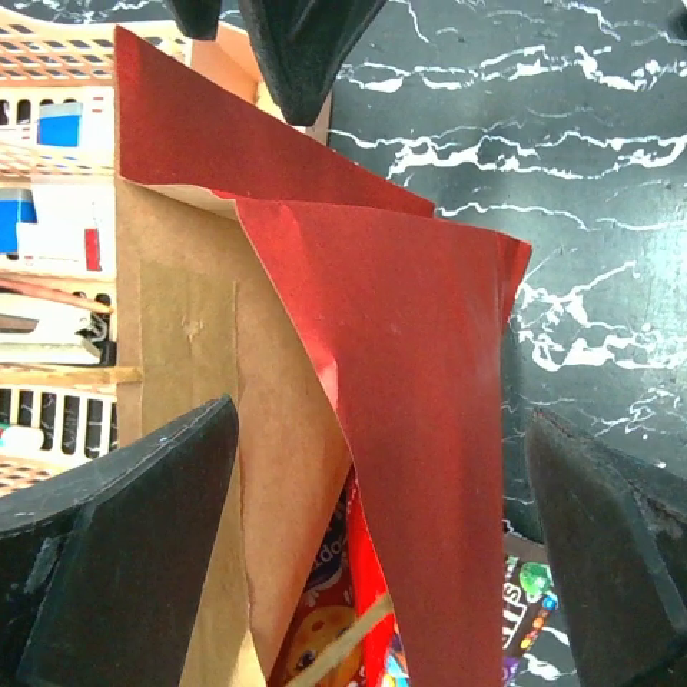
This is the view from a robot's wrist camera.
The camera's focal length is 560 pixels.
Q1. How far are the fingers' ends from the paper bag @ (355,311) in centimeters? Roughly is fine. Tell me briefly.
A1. I estimate 4 cm.

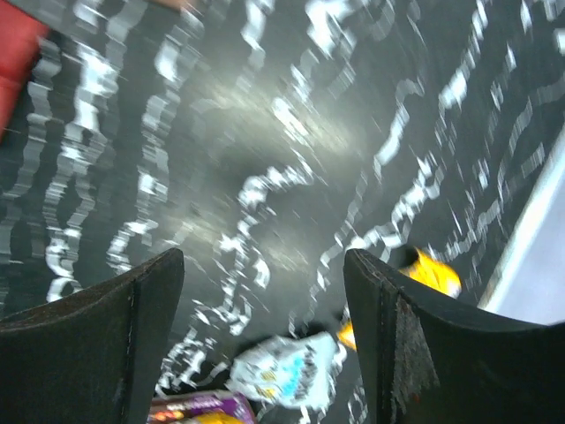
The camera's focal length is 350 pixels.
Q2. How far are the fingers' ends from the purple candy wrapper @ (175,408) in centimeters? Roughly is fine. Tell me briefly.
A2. I estimate 24 cm.

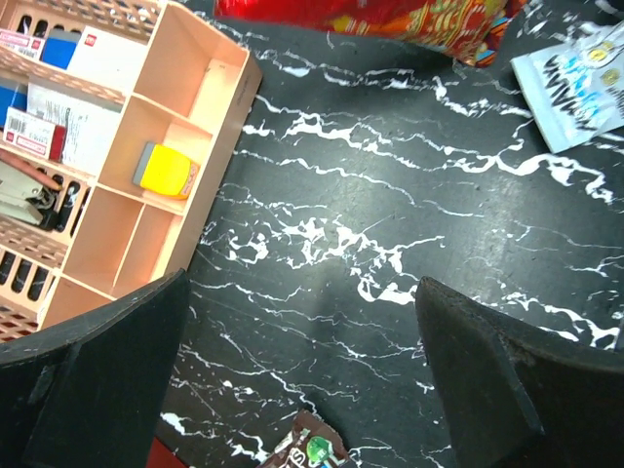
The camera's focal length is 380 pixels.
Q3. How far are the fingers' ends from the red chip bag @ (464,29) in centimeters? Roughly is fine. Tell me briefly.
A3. I estimate 27 cm.

